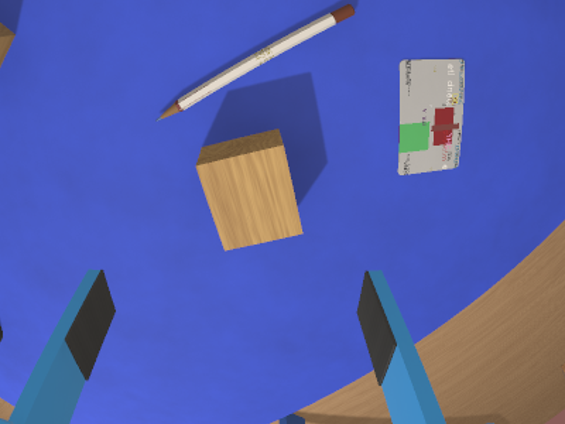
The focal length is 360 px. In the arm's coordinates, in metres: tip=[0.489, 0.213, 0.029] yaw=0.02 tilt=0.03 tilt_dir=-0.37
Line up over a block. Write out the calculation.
Block: pixel (249, 190)
Spot straight below the gripper: (236, 188)
Error right in the picture: about 0.008 m
Error up in the picture: about -0.001 m
Picture right, in the arm's axes = (cos(yaw), sin(yaw)) = (cos(0.02), sin(0.02)) = (1.000, 0.020)
Picture up, in the arm's axes = (-sin(yaw), cos(yaw)) = (-0.020, 1.000)
Move = error right * picture right + error up * picture up = 0.008 * (1.000, 0.020) + (-0.001) * (-0.020, 1.000) = (0.008, -0.001) m
Target = tip + move = (0.489, 0.213) + (0.008, -0.001) = (0.497, 0.212) m
Length of the move = sqrt(0.008^2 + (-0.001)^2) = 0.008 m
Lined up already (within 0.02 m)? 0.008 < 0.02, so yes
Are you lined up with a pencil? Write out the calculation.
Pencil: pixel (259, 58)
Spot straight below the gripper: (236, 188)
Error right in the picture: about 0.015 m
Error up in the picture: about 0.075 m
Picture right, in the arm's axes = (cos(yaw), sin(yaw)) = (cos(0.02), sin(0.02)) = (1.000, 0.020)
Picture up, in the arm's axes = (-sin(yaw), cos(yaw)) = (-0.020, 1.000)
Move = error right * picture right + error up * picture up = 0.015 * (1.000, 0.020) + 0.075 * (-0.020, 1.000) = (0.013, 0.075) m
Target = tip + move = (0.489, 0.213) + (0.013, 0.075) = (0.502, 0.288) m
Length of the move = sqrt(0.013^2 + 0.075^2) = 0.076 m
Lined up (within 0.02 m)? 0.076 >= 0.02, so no
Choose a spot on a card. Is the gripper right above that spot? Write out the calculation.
Card: pixel (430, 115)
Spot straight below the gripper: (236, 188)
Error right in the picture: about 0.139 m
Error up in the picture: about 0.038 m
Picture right, in the arm's axes = (cos(yaw), sin(yaw)) = (cos(0.02), sin(0.02)) = (1.000, 0.020)
Picture up, in the arm's axes = (-sin(yaw), cos(yaw)) = (-0.020, 1.000)
Move = error right * picture right + error up * picture up = 0.139 * (1.000, 0.020) + 0.038 * (-0.020, 1.000) = (0.138, 0.041) m
Target = tip + move = (0.489, 0.213) + (0.138, 0.041) = (0.627, 0.254) m
Length of the move = sqrt(0.138^2 + 0.041^2) = 0.144 m
Lined up (within 0.02 m)? 0.144 >= 0.02, so no
